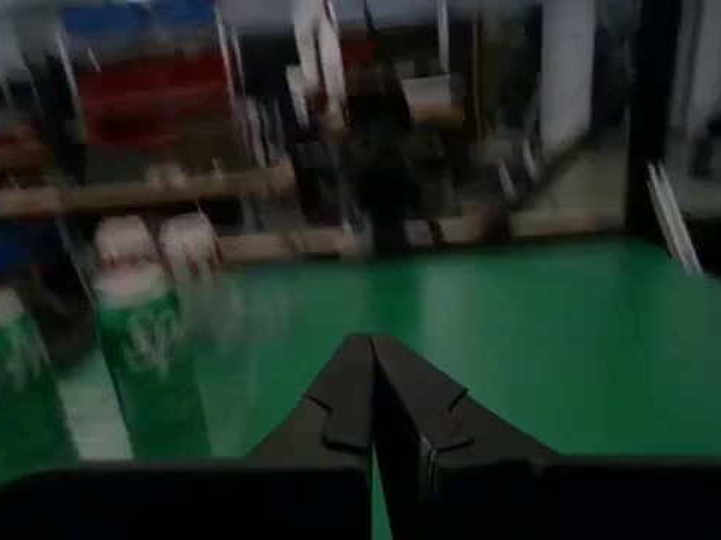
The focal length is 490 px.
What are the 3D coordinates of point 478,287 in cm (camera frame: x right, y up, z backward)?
(14.7, -2.2, -62.5)

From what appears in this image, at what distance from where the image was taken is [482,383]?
0.420 m

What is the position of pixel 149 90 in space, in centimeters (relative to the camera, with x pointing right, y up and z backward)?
(-155.7, 132.4, -347.0)

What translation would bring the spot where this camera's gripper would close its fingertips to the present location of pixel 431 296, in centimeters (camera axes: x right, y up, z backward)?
(8.5, -1.2, -50.1)

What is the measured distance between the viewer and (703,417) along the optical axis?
36.0 centimetres

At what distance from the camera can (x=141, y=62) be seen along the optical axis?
3456mm

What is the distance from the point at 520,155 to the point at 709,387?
3.469 meters

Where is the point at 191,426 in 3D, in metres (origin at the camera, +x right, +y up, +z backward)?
(-0.137, -0.127, -0.383)

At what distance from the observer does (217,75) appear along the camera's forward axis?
349.2 cm

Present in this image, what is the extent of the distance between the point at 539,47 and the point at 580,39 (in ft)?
0.900

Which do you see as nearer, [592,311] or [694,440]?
[694,440]

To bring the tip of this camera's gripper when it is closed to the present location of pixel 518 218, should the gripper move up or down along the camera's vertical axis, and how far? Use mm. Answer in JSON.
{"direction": "up", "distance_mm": 99}

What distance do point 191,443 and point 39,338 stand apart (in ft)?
0.469

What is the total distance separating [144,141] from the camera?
3517mm

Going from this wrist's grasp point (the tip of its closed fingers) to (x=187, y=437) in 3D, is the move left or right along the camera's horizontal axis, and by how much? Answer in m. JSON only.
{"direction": "left", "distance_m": 0.138}

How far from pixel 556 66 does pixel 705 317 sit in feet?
12.163

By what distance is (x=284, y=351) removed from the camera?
1.649 feet

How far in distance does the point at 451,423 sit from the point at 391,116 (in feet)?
1.826

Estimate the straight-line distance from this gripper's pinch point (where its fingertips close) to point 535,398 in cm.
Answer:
32.5

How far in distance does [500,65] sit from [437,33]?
20.84 inches

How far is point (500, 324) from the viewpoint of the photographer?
52.4 cm

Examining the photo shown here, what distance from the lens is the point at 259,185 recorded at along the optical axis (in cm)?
250.2

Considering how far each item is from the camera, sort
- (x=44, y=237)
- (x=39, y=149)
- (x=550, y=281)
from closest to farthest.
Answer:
(x=550, y=281) → (x=44, y=237) → (x=39, y=149)

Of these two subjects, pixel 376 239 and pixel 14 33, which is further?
pixel 14 33

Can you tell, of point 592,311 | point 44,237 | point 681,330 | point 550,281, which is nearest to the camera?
point 681,330

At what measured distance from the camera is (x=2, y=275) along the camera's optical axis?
2440mm

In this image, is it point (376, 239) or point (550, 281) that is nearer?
point (550, 281)
